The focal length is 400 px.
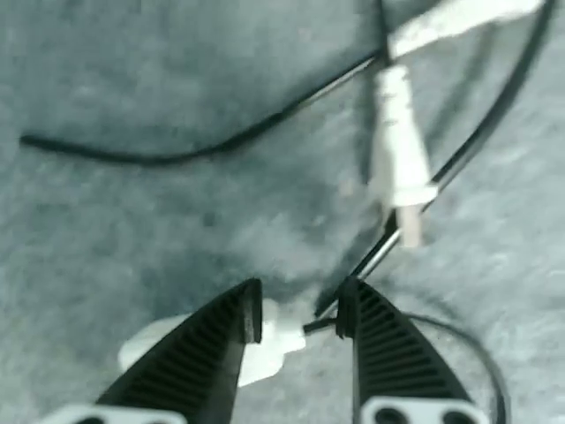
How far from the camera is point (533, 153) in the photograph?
0.130 meters

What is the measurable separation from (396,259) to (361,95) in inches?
2.25

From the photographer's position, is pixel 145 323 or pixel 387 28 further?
pixel 145 323

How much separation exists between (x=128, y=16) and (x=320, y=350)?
132 mm

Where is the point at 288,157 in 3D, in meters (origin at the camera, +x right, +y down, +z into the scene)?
(-0.001, -0.019, 0.134)

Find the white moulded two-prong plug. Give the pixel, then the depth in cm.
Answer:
(394, 163), 12.2 cm

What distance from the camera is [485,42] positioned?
0.124 meters

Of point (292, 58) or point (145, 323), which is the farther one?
point (145, 323)

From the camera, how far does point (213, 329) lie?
0.098m

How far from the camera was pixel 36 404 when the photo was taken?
16.2 centimetres

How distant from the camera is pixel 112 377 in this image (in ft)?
0.515

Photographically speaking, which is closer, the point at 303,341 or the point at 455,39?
the point at 455,39

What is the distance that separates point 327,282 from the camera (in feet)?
0.470

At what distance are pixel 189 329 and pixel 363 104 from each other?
0.086m

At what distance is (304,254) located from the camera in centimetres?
14.1

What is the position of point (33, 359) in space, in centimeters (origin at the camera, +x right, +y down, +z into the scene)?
(-10.1, 5.8, 15.6)

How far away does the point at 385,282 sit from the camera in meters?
0.141

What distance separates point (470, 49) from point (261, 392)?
0.466 feet
